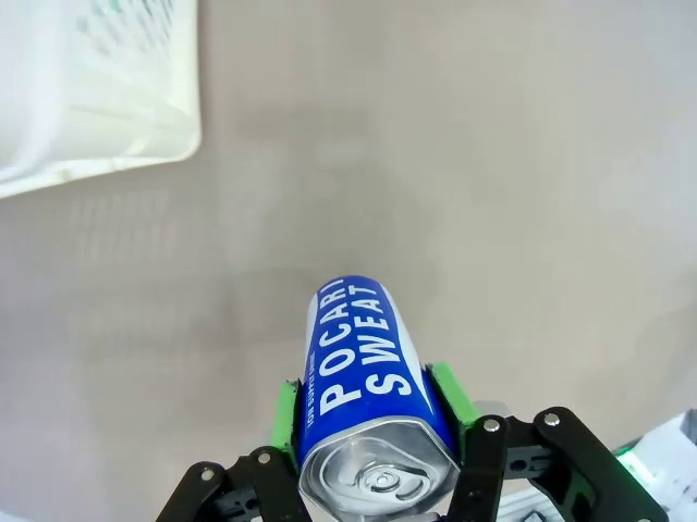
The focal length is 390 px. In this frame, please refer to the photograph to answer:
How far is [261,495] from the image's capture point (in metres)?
0.084

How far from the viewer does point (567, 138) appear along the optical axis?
0.832 feet

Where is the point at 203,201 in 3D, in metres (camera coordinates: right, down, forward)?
(-0.097, -0.051, 0.234)

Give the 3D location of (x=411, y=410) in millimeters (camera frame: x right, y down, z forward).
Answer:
(15, 34, 100)

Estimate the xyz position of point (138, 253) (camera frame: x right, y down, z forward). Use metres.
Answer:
(-0.146, -0.019, 0.237)

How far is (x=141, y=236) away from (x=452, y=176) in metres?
0.212

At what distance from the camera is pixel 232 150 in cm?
22.7

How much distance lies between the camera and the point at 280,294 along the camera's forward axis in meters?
0.260

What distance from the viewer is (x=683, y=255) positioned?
0.307 meters

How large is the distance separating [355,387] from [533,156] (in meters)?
0.228

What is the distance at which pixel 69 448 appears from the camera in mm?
273

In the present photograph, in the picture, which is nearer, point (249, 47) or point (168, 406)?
point (249, 47)

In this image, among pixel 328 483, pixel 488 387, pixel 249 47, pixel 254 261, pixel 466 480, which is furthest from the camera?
pixel 488 387

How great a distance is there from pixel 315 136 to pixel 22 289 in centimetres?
25.3

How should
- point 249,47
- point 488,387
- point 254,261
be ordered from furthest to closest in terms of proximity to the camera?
point 488,387 > point 254,261 > point 249,47

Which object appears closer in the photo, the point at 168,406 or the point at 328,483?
the point at 328,483

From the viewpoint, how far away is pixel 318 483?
3.92 inches

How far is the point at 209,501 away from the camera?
86mm

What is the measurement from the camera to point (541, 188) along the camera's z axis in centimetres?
26.3

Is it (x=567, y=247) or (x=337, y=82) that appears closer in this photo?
(x=337, y=82)

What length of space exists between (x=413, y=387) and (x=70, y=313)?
0.869ft

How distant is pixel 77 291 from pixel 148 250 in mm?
70
